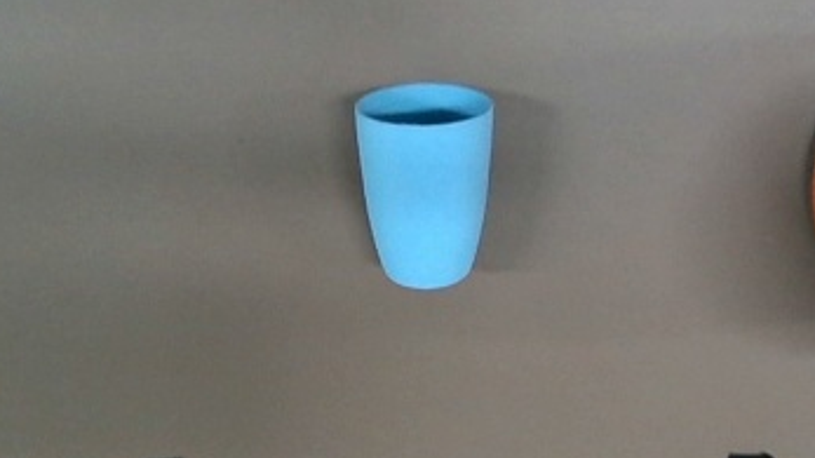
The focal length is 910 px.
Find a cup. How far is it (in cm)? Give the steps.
Pixel: (423, 130)
Edges: (423, 83), (423, 287)
Size in the image = 287 - 83 = 204 px
True size ~ 12.1 cm
Distance from the camera = focal length * true size / size in the image = 910 * 12.1 / 204 = 54.0 cm
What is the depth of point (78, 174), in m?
0.565
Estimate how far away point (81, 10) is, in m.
0.537
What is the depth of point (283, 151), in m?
0.560
